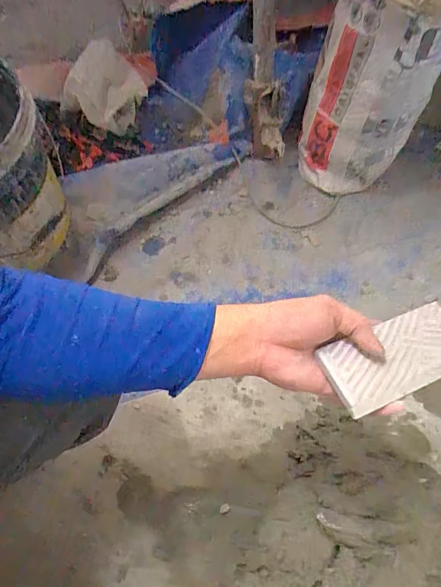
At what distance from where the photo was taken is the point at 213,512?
1.909ft

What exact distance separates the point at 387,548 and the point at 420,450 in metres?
0.17

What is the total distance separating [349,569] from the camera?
0.51 meters

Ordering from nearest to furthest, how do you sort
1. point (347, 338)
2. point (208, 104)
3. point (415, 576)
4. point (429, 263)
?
point (347, 338)
point (415, 576)
point (429, 263)
point (208, 104)

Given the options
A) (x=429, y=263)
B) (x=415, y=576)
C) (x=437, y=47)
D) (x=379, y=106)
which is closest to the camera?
(x=415, y=576)

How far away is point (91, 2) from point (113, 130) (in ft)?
0.81

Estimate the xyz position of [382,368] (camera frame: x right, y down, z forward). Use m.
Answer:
(0.142, 0.066, 0.355)

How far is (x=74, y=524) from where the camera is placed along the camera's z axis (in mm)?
574

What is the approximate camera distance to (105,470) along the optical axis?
0.61 m

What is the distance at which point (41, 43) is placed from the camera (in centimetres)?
93.7

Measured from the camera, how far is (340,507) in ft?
1.76

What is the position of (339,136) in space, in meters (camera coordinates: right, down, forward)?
(0.239, -0.315, 0.813)

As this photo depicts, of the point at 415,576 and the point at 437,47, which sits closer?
the point at 415,576

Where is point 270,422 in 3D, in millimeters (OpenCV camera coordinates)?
(79, 207, 647)

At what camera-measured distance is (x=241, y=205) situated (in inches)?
35.22

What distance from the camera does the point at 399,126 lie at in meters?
0.77

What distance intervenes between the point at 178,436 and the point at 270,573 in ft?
0.75

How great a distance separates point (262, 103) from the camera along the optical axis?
85.9 centimetres

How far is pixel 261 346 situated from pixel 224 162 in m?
0.69

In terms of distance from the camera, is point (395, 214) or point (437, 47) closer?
point (437, 47)

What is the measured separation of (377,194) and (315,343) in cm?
70.6

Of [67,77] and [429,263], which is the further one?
[67,77]

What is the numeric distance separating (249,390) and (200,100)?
67.6cm
